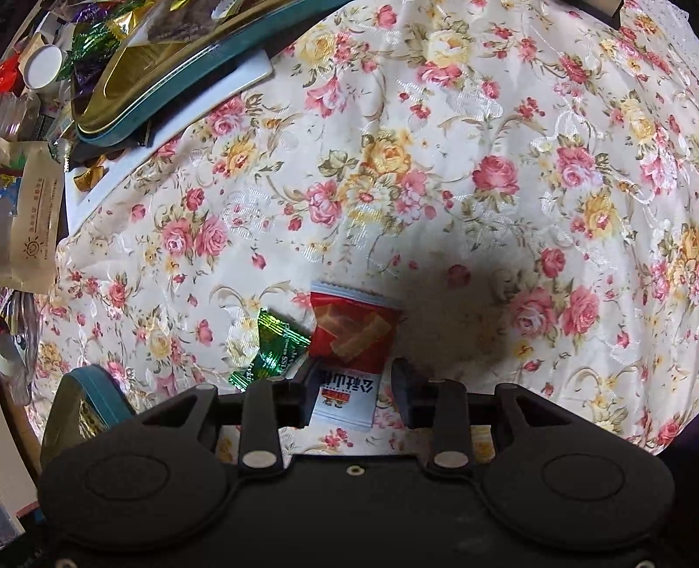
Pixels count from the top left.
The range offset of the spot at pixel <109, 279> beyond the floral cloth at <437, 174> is 0.050m.
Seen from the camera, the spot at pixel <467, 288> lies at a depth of 0.161m.
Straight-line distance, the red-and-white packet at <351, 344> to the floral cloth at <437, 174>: 0.096m.
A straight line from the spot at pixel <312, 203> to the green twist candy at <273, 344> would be 0.082m long.
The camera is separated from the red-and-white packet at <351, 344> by 0.145m.
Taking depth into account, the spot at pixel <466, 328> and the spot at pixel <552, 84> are 0.158m apart.
